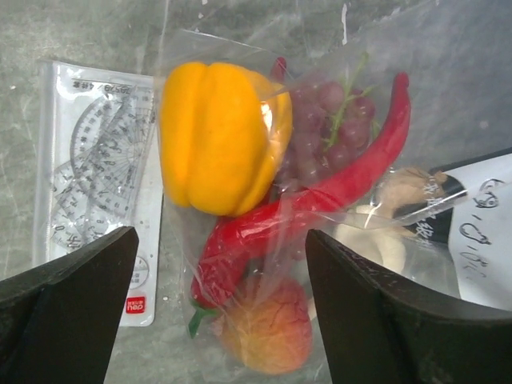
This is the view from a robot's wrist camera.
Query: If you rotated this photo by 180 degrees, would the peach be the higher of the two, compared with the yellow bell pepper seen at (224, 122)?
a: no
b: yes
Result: b
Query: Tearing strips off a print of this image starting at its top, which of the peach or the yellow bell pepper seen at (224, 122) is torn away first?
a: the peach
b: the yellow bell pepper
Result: b
